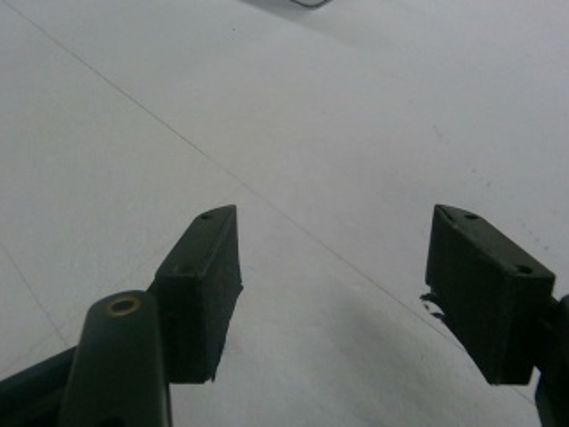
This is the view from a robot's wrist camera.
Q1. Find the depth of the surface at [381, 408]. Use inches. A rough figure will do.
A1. 5 inches

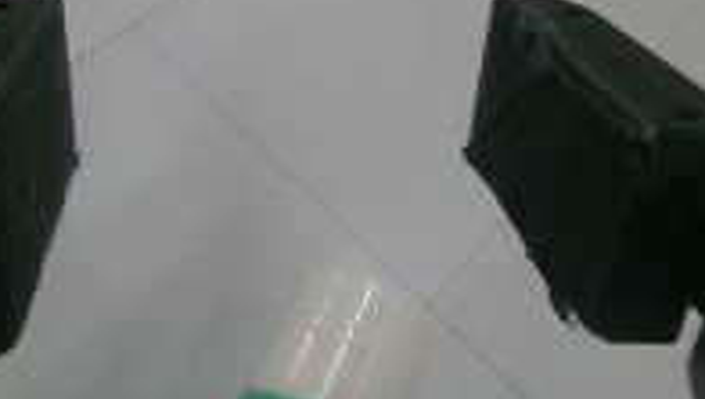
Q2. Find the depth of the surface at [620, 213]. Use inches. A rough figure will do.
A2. 3 inches

